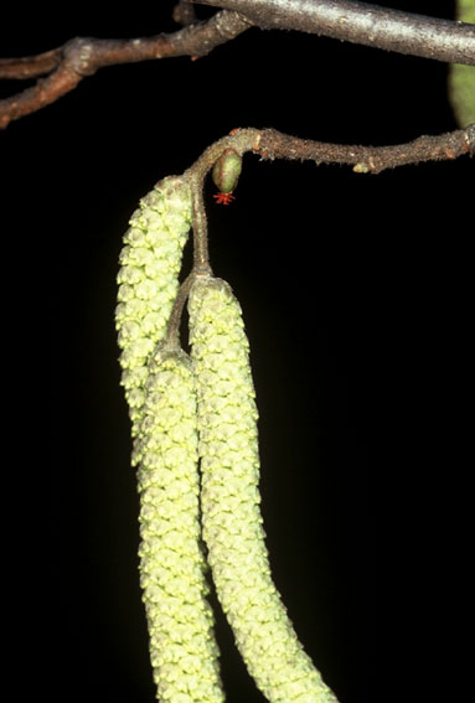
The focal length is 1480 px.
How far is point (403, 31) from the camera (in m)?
0.17
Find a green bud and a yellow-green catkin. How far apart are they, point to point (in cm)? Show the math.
Green bud: at (227, 171), depth ~ 17.2 cm
Yellow-green catkin: at (174, 536), depth ~ 16.7 cm
Offset across the image ~ 4.2 cm
Depth offset = 17.2 - 16.7 = 0.5 cm
Straight-line distance = sqrt(offset across the image**2 + depth offset**2) = sqrt(4.2**2 + 0.5**2) = 4.2 cm
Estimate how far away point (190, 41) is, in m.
0.17
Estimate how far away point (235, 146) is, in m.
0.17
